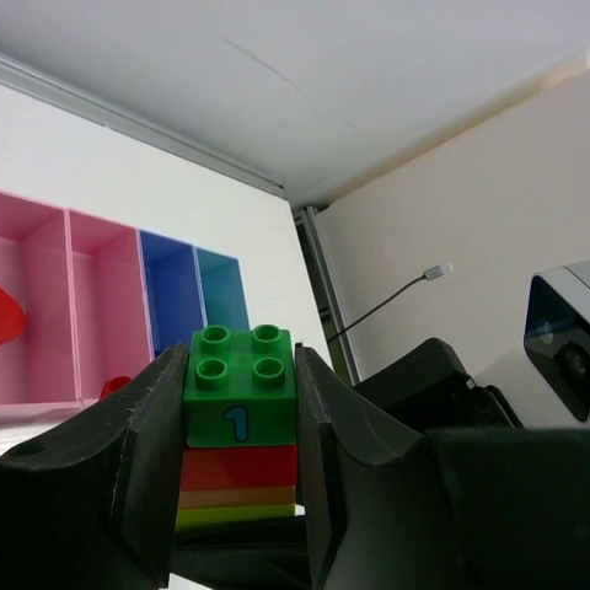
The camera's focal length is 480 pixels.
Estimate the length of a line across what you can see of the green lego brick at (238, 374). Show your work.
Real size: about 3.5 cm
Edge pixels: (238, 331), (240, 446)
Size in the image = sqrt((240 - 238)^2 + (446 - 331)^2) = 115 px
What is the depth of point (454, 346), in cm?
91.5
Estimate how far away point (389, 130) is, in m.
0.90
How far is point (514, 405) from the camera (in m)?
0.19
